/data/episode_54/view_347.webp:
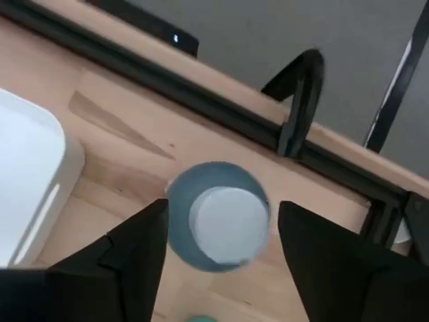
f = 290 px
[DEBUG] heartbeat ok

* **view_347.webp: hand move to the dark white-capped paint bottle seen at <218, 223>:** left by 0.2cm, down by 0.7cm, forward by 0.3cm
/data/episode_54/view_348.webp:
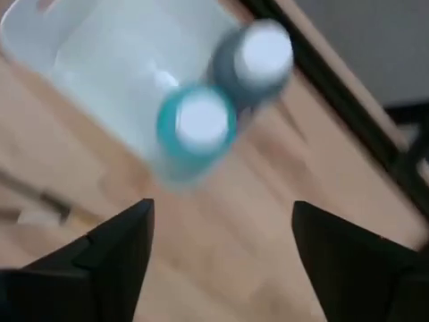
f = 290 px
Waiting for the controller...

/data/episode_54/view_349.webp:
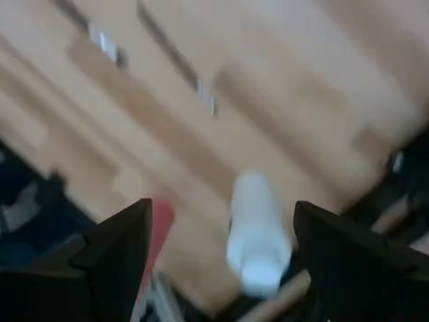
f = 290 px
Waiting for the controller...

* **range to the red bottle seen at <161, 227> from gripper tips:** 22.6cm
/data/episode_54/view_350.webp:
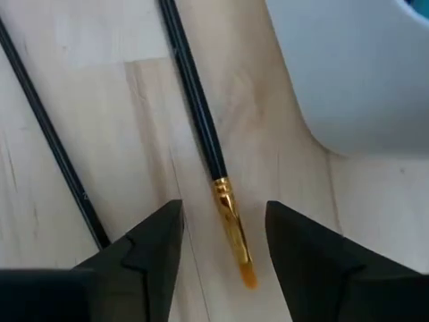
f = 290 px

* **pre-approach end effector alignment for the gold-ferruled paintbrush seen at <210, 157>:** left by 0.6cm, up by 1.9cm
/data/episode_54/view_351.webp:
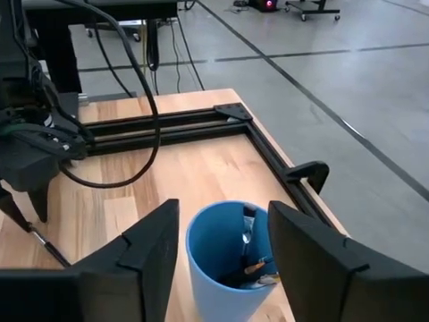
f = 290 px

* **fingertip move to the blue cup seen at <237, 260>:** right by 2.9cm, down by 13.8cm, forward by 14.2cm
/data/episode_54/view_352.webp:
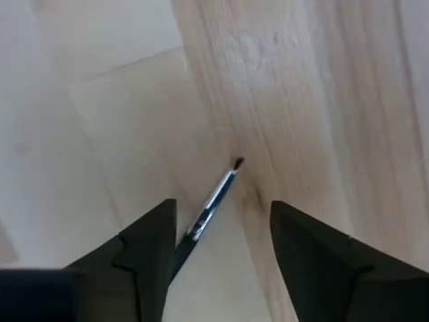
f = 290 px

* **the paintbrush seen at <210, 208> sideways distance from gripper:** left by 0.5cm
